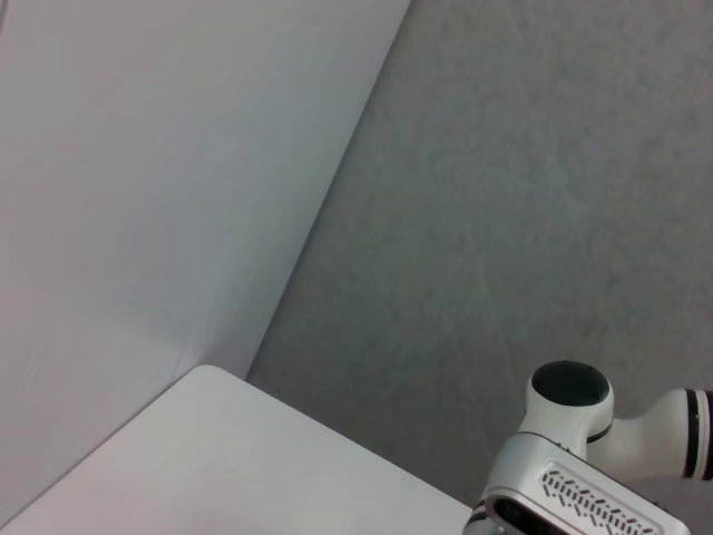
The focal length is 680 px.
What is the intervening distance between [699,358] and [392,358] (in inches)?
18.10

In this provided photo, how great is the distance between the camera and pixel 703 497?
1.083m

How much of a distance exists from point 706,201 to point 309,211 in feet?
1.825

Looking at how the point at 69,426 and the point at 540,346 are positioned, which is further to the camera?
the point at 540,346

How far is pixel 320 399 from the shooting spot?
120.5 centimetres

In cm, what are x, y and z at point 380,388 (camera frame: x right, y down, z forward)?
(5.4, 20.2, 116.2)

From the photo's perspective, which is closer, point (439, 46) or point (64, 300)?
point (64, 300)

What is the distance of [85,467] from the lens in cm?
62.3

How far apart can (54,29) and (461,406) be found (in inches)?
36.40

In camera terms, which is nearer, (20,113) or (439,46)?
(20,113)

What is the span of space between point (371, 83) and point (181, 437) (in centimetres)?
57.1

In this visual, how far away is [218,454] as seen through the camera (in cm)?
71.1

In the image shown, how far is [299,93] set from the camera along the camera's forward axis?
2.365ft

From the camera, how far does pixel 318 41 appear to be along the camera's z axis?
703 millimetres

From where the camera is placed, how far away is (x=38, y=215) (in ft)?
1.285

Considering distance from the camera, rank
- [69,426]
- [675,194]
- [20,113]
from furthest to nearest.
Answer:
[675,194]
[69,426]
[20,113]

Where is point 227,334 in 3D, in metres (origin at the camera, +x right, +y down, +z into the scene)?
(-0.163, 0.087, 0.916)

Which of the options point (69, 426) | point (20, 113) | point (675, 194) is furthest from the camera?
point (675, 194)

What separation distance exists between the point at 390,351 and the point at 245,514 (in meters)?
0.521

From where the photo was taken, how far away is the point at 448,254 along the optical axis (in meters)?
1.058

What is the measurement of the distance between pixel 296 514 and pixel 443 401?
0.504 m

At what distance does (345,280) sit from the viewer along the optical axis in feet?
3.666

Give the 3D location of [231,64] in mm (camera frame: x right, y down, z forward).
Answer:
(-92, -162, 535)
